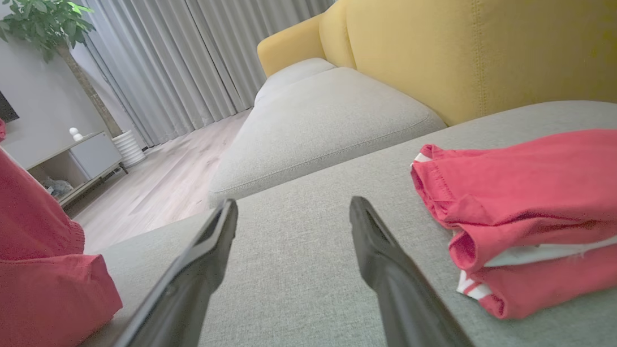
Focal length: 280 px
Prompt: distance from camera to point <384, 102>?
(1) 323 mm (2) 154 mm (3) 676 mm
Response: (3) 676 mm

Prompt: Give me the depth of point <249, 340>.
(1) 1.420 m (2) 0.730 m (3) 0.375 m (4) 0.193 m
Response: (4) 0.193 m

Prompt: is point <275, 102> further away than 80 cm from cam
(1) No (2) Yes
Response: (2) Yes

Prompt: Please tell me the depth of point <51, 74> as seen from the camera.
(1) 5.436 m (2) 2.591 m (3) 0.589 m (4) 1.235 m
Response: (2) 2.591 m

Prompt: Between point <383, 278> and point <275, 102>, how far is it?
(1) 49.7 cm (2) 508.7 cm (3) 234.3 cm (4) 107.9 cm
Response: (4) 107.9 cm

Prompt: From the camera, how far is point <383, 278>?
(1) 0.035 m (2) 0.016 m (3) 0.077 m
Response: (3) 0.077 m

